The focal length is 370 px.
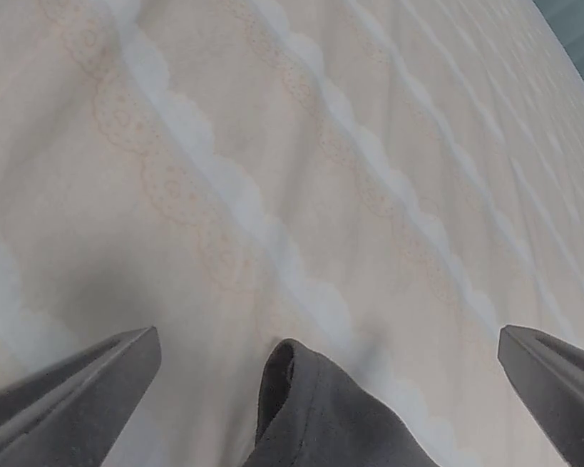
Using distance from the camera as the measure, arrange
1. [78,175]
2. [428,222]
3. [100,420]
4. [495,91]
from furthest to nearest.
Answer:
[495,91]
[428,222]
[78,175]
[100,420]

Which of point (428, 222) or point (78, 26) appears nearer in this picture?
point (78, 26)

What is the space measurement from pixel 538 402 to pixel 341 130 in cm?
13.5

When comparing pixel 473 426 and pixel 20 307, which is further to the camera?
pixel 473 426

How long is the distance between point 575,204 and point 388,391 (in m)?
0.37

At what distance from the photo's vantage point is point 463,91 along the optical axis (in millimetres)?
262

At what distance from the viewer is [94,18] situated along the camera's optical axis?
0.11 m

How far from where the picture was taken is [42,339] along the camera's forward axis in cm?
8.8

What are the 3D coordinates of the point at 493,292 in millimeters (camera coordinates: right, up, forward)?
(120, -40, 208)

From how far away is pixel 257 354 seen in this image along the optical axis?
12.1 centimetres

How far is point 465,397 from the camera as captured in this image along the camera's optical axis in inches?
6.73

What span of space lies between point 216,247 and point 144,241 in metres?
0.02

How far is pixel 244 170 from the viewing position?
0.14m

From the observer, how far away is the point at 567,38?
41.02 inches

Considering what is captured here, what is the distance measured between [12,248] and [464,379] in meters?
0.19

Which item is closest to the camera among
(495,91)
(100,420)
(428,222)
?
(100,420)

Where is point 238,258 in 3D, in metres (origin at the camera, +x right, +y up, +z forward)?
(-0.018, -0.009, 0.126)

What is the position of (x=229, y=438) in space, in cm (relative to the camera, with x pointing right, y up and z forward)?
(-1.9, -6.3, 10.9)

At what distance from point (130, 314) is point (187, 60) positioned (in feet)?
0.31

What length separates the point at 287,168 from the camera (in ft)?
0.48

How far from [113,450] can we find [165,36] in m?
0.14

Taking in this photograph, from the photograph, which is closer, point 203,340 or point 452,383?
point 203,340

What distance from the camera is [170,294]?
11.1cm
